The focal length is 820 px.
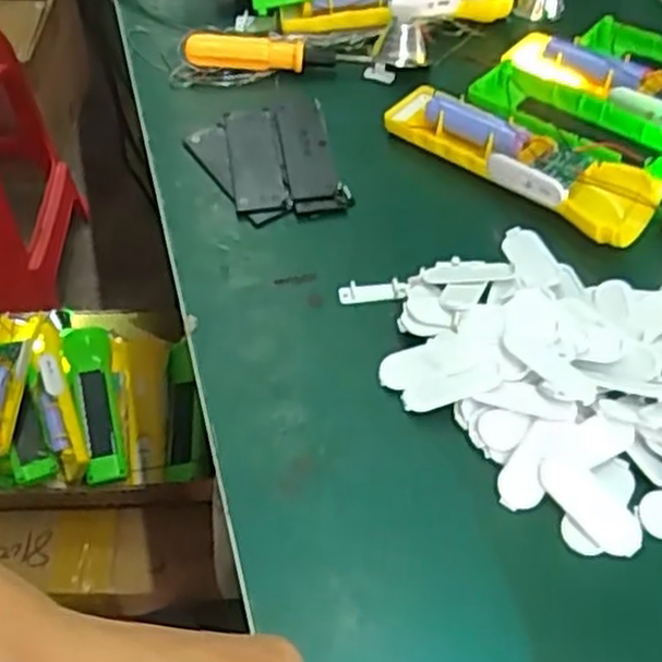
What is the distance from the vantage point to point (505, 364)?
39.5 centimetres

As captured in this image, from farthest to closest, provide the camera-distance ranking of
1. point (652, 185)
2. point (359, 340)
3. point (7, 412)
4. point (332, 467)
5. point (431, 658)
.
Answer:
point (7, 412) > point (652, 185) > point (359, 340) > point (332, 467) > point (431, 658)

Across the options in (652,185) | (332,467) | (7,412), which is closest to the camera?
(332,467)

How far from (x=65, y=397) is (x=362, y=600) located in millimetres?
550

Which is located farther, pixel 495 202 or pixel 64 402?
pixel 64 402

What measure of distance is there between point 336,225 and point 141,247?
1.21 m

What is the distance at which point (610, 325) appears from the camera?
40.9 centimetres

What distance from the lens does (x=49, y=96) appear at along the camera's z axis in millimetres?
1557

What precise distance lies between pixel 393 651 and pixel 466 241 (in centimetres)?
22.2

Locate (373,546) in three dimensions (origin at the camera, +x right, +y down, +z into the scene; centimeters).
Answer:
(1.8, 9.4, 36.8)

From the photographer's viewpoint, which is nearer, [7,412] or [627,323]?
[627,323]

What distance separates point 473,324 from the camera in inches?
16.32

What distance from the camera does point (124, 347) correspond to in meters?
0.91

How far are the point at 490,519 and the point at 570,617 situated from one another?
4.9cm

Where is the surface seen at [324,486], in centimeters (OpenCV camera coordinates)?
(-0.4, 7.1, 37.9)

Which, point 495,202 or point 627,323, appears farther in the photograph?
point 495,202

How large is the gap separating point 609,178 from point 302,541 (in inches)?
10.48

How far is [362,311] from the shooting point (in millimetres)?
438

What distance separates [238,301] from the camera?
0.44 meters

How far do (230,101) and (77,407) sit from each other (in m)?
0.42

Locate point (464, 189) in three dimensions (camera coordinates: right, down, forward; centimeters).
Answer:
(7.9, -8.6, 49.7)

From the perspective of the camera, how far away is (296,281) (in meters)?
0.45

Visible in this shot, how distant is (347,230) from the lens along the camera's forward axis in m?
0.48
